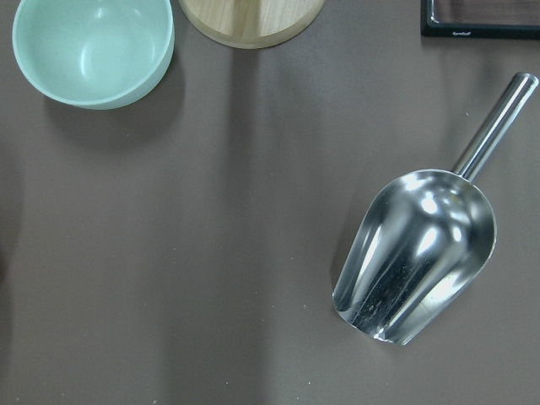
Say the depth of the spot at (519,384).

32.0 centimetres

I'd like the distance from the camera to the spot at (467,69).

35.4 centimetres

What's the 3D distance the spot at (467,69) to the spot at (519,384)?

27.4 centimetres

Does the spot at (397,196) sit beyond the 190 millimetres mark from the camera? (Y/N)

Y

